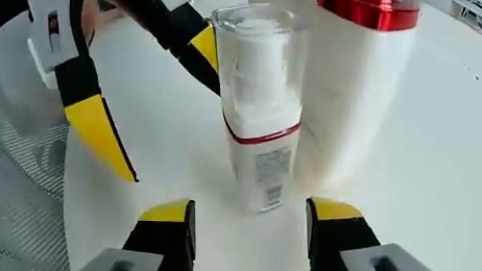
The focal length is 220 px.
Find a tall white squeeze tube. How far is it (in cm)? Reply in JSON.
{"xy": [261, 39], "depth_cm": 5.5}
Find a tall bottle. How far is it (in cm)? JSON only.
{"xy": [363, 18], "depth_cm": 6.4}
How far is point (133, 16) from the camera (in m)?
0.120
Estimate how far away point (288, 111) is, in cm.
7.6
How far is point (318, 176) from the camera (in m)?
0.131
